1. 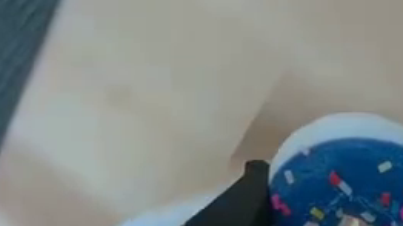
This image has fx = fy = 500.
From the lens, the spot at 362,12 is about 15.0 cm away.
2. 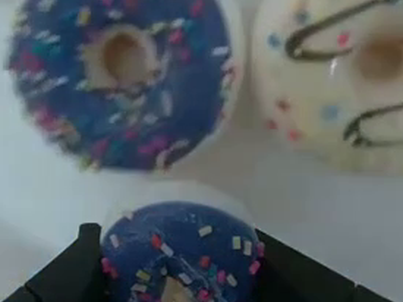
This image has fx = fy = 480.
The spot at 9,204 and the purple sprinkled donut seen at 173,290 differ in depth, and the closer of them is the purple sprinkled donut seen at 173,290.
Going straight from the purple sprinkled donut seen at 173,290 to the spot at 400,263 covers 6.3 cm.
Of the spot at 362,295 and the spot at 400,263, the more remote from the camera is the spot at 400,263.
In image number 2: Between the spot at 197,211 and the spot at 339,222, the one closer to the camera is the spot at 197,211.
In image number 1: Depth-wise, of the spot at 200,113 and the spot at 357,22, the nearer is the spot at 357,22.
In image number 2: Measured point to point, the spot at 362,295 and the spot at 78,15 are 7.0 cm apart.
